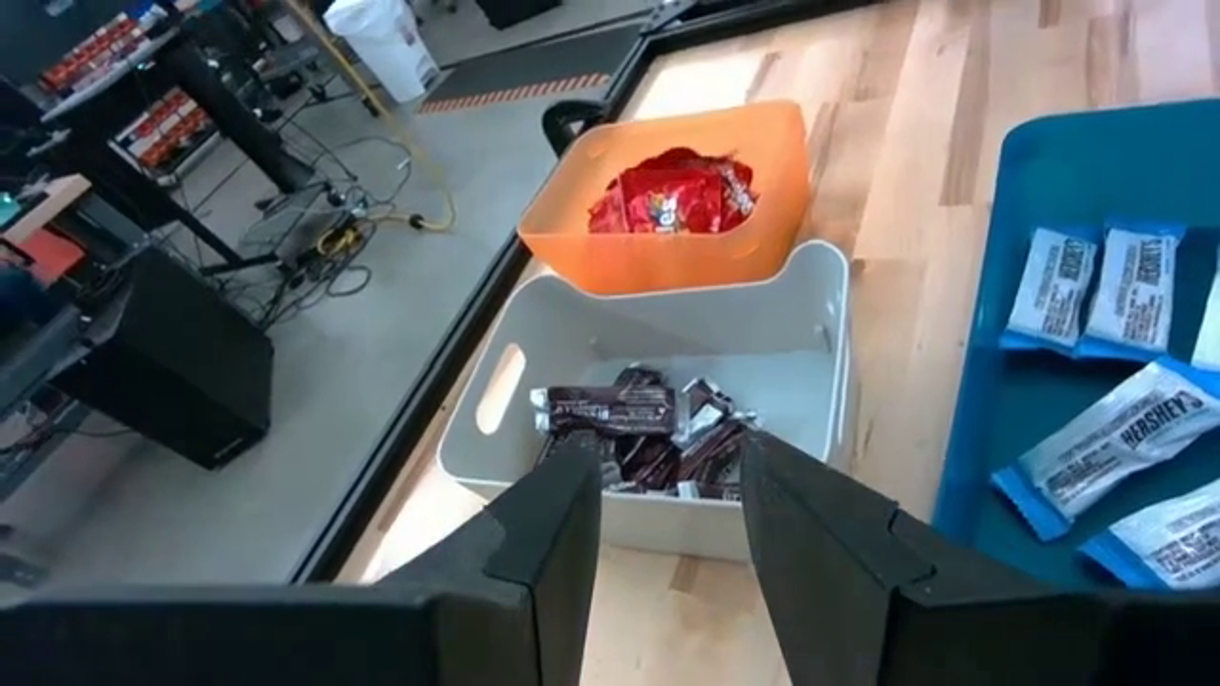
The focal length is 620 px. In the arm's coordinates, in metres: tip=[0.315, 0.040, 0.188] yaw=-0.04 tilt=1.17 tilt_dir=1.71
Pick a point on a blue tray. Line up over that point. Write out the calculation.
Blue tray: at (1125, 162)
Spot straight below the gripper: below the picture
Error right in the picture ≈ 0.193 m
Error up in the picture ≈ 0.206 m
Picture right, in the arm's axes = (cos(yaw), sin(yaw)) = (cos(-0.04), sin(-0.04)) = (0.999, -0.040)
Picture up, in the arm's axes = (-sin(yaw), cos(yaw)) = (0.040, 0.999)
Move = error right * picture right + error up * picture up = 0.193 * (0.999, -0.040) + 0.206 * (0.040, 0.999) = (0.201, 0.198) m
New position = tip + move = (0.315, 0.040) + (0.201, 0.198) = (0.516, 0.238) m
Distance to move = sqrt(0.201^2 + 0.198^2) = 0.282 m
Lined up to begin with (within 0.02 m)? 0.282 >= 0.02, so no
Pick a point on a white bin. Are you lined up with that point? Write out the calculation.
White bin: at (755, 336)
Spot straight below the gripper: below the picture
Error right in the picture ≈ 0.003 m
Error up in the picture ≈ 0.191 m
Picture right, in the arm's axes = (cos(yaw), sin(yaw)) = (cos(-0.04), sin(-0.04)) = (0.999, -0.040)
Picture up, in the arm's axes = (-sin(yaw), cos(yaw)) = (0.040, 0.999)
Move = error right * picture right + error up * picture up = 0.003 * (0.999, -0.040) + 0.191 * (0.040, 0.999) = (0.011, 0.191) m
New position = tip + move = (0.315, 0.040) + (0.011, 0.191) = (0.326, 0.231) m
Distance to move = sqrt(0.011^2 + 0.191^2) = 0.191 m
Lined up (within 0.02 m)? 0.191 >= 0.02, so no
